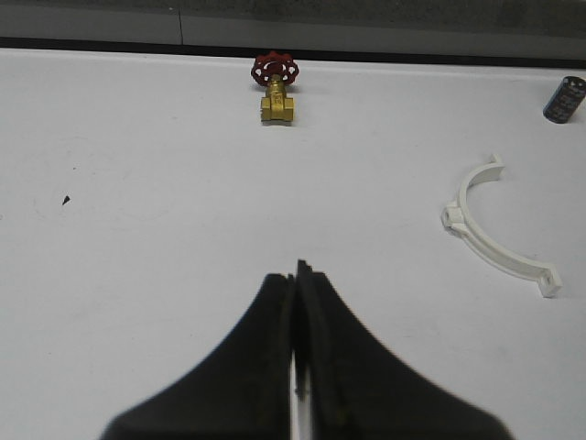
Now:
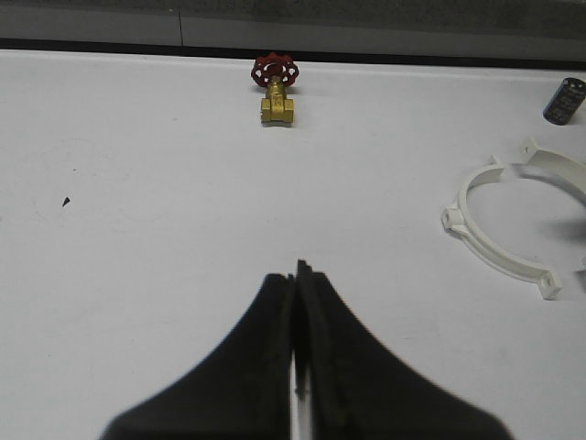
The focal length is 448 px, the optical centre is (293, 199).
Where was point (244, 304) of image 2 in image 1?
[244, 303]
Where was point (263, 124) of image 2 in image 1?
[263, 123]
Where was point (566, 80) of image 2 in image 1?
[566, 78]
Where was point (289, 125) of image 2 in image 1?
[289, 123]
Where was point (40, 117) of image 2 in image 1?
[40, 116]
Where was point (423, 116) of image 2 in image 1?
[423, 115]
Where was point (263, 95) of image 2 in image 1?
[263, 94]
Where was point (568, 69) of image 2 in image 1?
[569, 67]
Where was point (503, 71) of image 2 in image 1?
[503, 69]
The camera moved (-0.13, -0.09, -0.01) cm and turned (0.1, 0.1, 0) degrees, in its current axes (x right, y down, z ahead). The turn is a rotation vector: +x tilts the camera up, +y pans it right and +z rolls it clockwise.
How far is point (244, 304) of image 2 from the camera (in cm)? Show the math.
Match in image 1: (244, 303)
Lens distortion: small
Corrected for the turn = (244, 303) rotated by (-0.1, -0.1, 0) degrees = (243, 304)
Disparity in x = 243 - 244 = -1 px, too small to triangulate
Depth: about 34.4 cm
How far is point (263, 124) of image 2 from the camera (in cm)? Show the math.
Match in image 1: (263, 123)
Lens distortion: small
Corrected for the turn = (263, 123) rotated by (-0.1, -0.1, 0) degrees = (262, 124)
Disparity in x = 262 - 263 = -1 px, too small to triangulate
Depth: about 48.1 cm
